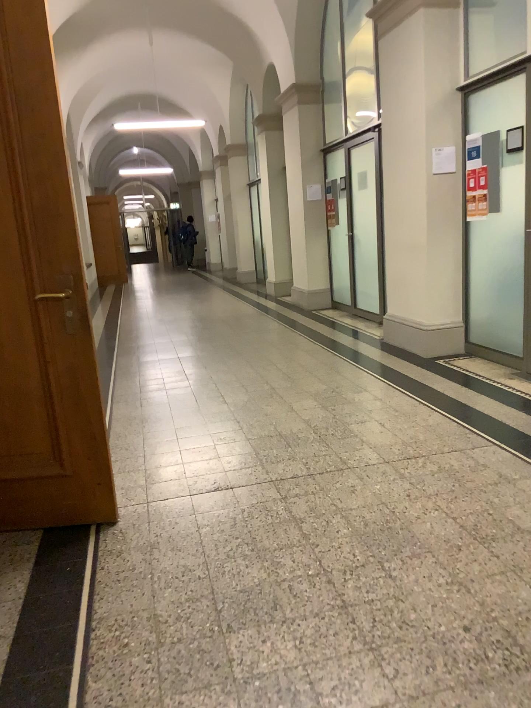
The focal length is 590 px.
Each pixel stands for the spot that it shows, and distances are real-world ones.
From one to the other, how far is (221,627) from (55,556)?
0.85 metres

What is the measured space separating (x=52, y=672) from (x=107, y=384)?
10.3 feet

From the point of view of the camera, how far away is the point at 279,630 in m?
1.80

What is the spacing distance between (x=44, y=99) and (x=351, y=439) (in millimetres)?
2277

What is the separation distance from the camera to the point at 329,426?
3.60 metres

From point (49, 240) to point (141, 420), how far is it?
1.83 meters

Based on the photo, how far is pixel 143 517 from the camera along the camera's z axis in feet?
8.46

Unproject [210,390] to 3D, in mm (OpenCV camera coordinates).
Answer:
(-414, 335, 4488)

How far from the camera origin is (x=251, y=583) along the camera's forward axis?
2.04 metres

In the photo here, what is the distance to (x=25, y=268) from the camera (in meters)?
2.33

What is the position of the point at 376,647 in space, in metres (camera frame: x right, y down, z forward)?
(0.32, 0.87, 1.69)

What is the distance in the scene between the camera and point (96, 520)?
250 centimetres

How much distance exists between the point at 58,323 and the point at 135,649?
4.06 ft

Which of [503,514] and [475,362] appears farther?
[475,362]

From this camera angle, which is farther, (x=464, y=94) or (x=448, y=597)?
(x=464, y=94)

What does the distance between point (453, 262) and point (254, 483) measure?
3.02 metres

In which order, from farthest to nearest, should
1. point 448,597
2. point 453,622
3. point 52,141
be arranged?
point 52,141 → point 448,597 → point 453,622

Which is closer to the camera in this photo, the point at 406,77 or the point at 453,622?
the point at 453,622

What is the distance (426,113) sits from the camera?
4.83 metres

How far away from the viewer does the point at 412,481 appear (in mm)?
2746

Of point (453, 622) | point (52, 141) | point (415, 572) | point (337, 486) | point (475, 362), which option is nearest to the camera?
point (453, 622)

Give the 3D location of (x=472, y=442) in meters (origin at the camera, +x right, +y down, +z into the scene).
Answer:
(1.12, 0.52, 3.15)

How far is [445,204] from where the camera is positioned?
493cm
